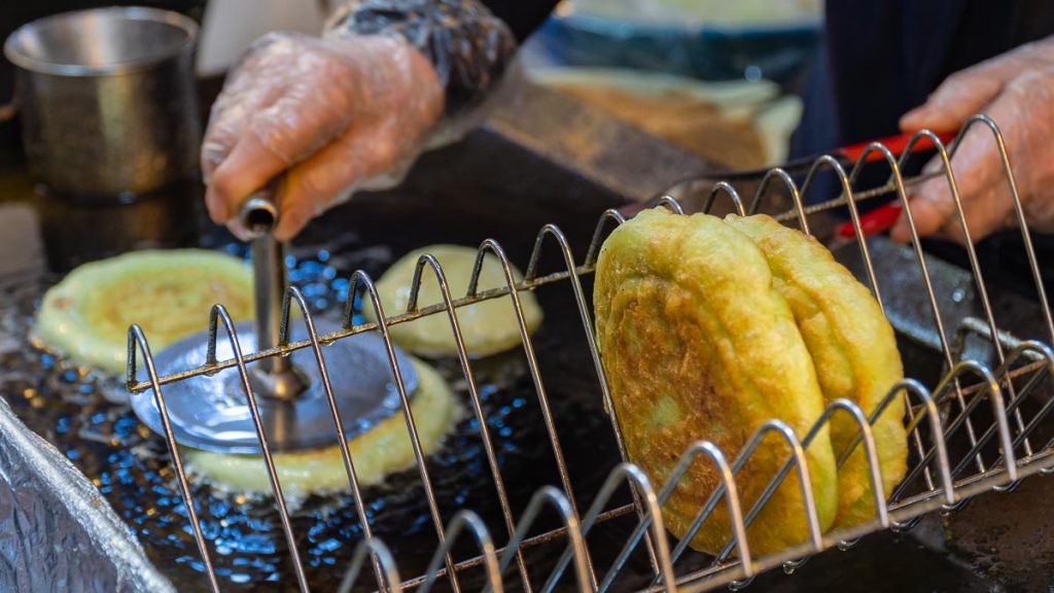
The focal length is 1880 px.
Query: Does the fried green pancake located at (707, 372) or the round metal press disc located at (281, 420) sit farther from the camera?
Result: the round metal press disc
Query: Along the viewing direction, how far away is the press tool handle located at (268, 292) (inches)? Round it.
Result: about 29 in
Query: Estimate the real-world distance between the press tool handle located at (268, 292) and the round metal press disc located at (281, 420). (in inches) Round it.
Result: about 2 in
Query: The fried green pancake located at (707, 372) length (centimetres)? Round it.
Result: about 11 cm
